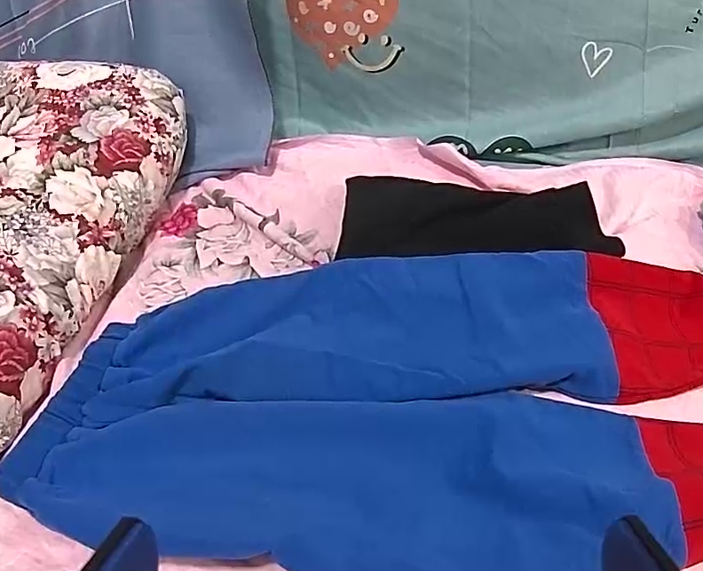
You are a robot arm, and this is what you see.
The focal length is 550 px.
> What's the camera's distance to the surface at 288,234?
about 572 mm
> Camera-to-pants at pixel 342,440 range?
about 338 mm
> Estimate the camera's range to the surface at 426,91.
about 689 mm
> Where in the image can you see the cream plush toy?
I can't spot any cream plush toy.
